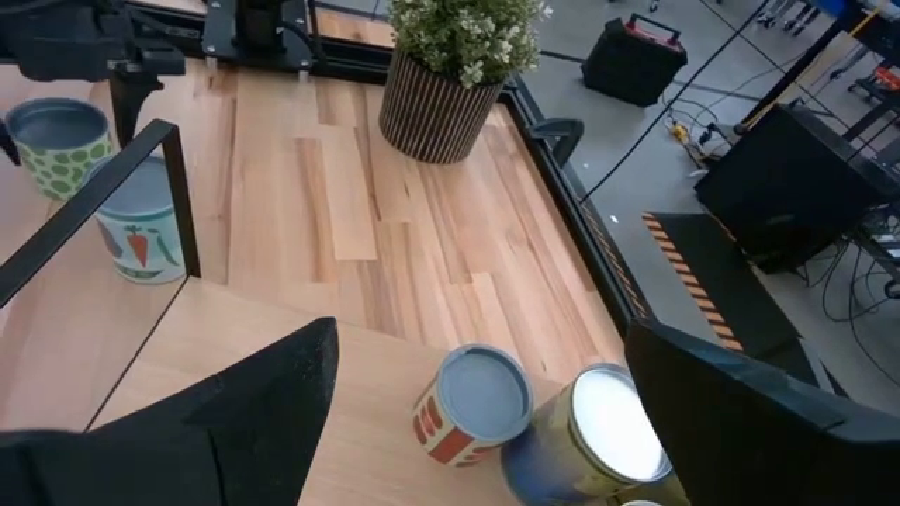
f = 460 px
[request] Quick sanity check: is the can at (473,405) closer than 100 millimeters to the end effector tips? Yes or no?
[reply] no
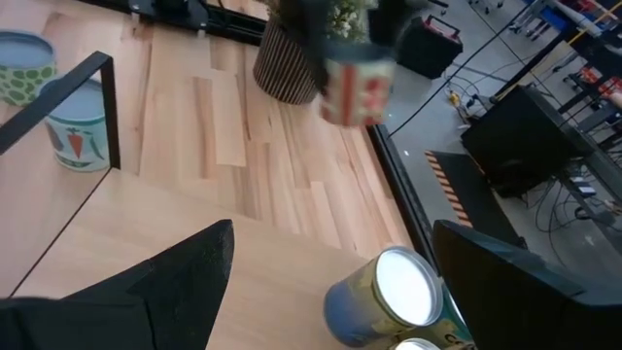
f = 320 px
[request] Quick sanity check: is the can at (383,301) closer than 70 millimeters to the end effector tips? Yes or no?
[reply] no
